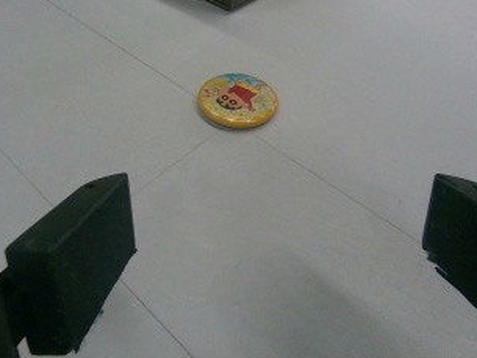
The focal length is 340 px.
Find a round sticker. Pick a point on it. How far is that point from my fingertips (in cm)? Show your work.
Where the fingertips would meet: at (273, 196), depth ~ 11.2 cm
Round sticker: at (238, 103), depth ~ 18.2 cm
Ahead = object depth - fingertip depth = 18.2 - 11.2 = 7.0 cm
Right of the fingertips ~ -1.3 cm
Down from the fingertips ~ -4.4 cm
Straight-line distance = sqrt(ahead**2 + right**2 + down**2) = sqrt(7.0**2 + (-1.3)**2 + (-4.4)**2) = 8.4 cm
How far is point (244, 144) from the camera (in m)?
0.173
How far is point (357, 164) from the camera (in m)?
0.170
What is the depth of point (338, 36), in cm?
24.0
